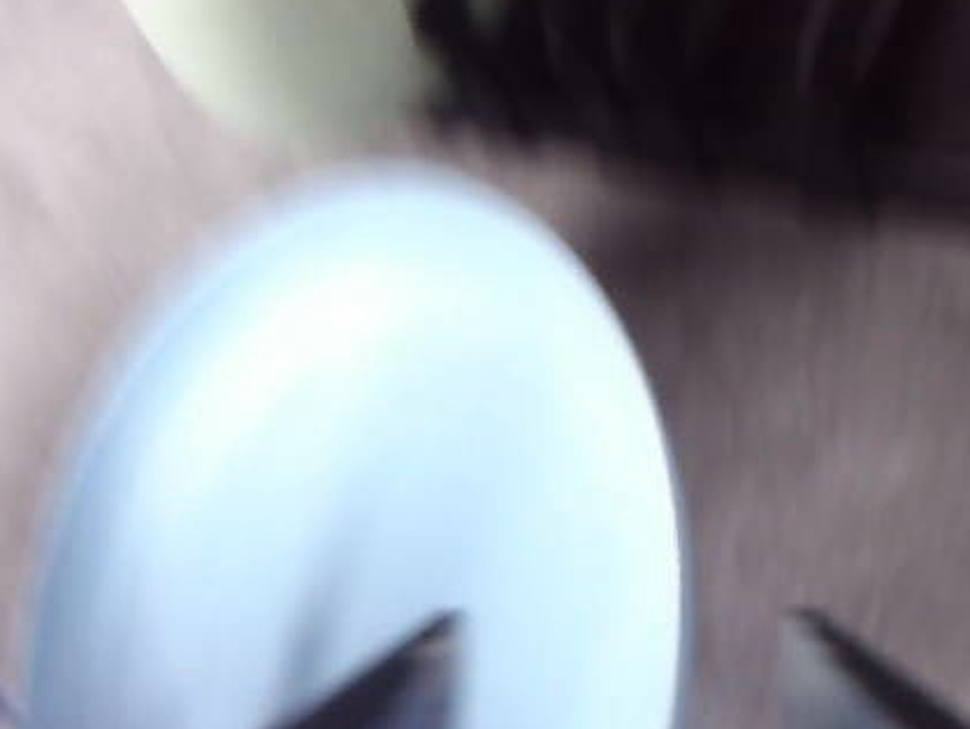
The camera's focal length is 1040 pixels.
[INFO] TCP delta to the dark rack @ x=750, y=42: 0.039 m right / 0.067 m up / 0.241 m forward
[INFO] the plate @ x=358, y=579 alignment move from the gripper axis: 0.070 m left / 0.061 m down
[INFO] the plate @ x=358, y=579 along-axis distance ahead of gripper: 0.124 m
